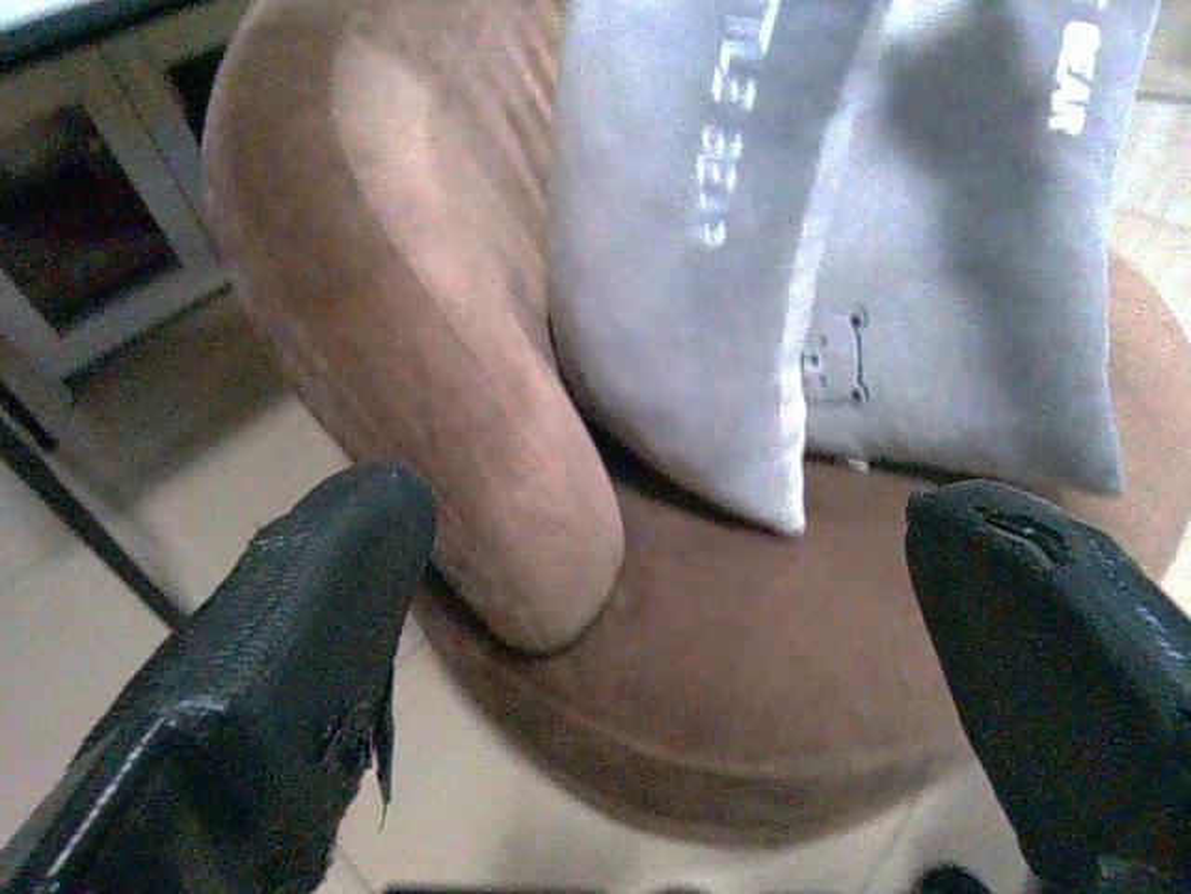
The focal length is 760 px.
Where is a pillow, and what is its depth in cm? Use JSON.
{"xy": [700, 110], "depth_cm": 42.6}
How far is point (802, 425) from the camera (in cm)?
54.6
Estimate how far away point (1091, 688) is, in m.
0.07
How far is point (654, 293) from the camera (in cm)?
49.5
